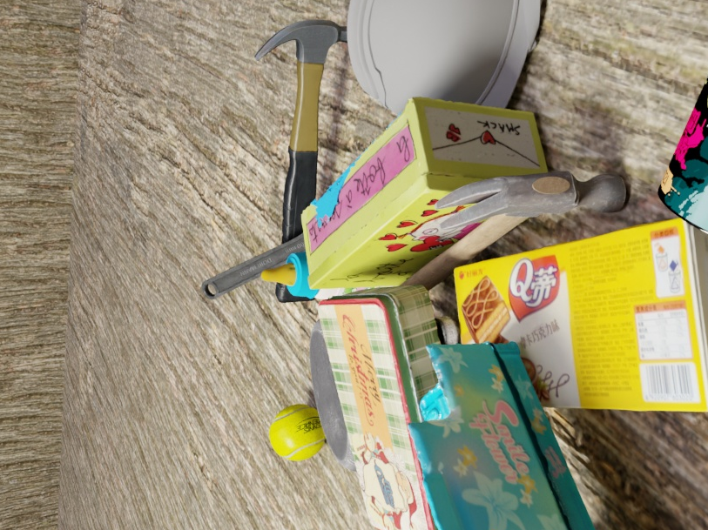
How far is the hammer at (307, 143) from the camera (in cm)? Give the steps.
Edges: (328, 20), (283, 242)
True size parallel to the image plane ≈ 25.1 cm
Size in the image = √((328 - 283)² + (242 - 20)²) = 227 px
Focal length ≈ 800 px
Depth = focal length × true size / size in the image = 800 × 25.1 / 227 = 88.5 cm
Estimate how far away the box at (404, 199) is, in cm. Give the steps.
Edges: (309, 286), (533, 114)
True size parallel to the image plane ≈ 23.5 cm
Size in the image = √((533 - 309)² + (286 - 114)²) = 282 px
Depth = focal length × true size / size in the image = 800 × 23.5 / 282 = 66.7 cm
